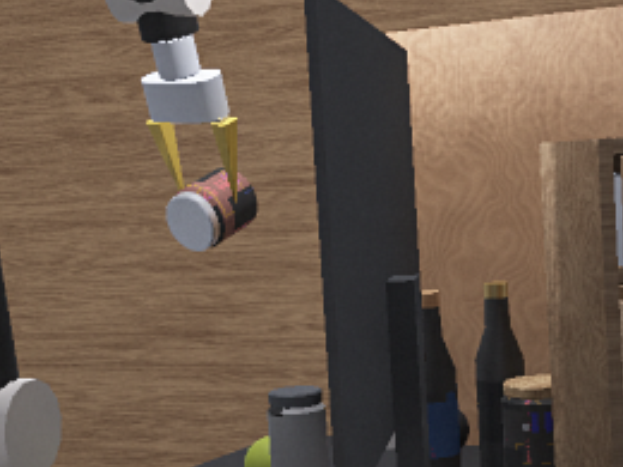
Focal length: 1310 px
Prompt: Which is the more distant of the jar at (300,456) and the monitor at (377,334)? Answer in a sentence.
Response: It would be the jar.

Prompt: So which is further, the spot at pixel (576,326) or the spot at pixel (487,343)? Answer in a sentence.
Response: That's the spot at pixel (487,343).

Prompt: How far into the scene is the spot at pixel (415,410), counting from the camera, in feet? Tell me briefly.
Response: 3.8 feet, roughly.

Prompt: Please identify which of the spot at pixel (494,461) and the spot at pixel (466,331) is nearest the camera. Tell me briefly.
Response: Closer: the spot at pixel (494,461)

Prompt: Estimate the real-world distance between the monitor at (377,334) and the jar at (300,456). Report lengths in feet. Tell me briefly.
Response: 1.1 feet or so.

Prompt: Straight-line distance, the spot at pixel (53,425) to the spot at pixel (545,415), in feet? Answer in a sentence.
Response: My estimate is 1.8 feet.

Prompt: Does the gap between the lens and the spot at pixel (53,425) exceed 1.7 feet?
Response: Yes.

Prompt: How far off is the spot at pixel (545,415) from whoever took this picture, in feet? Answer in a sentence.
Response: It's 4.8 feet away.

